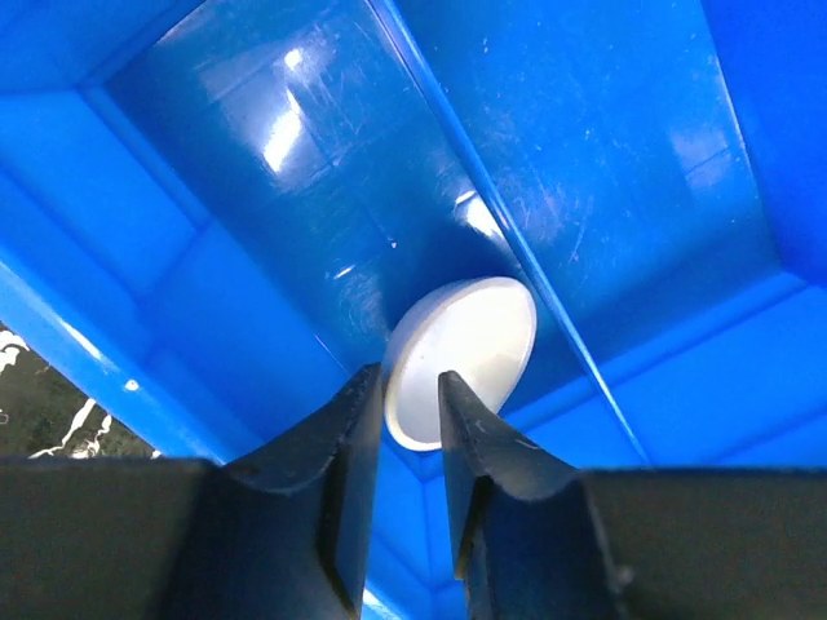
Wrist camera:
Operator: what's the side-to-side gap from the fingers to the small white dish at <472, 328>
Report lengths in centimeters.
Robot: right 1.9 centimeters
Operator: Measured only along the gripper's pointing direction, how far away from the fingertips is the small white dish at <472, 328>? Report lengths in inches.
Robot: about 0.7 inches
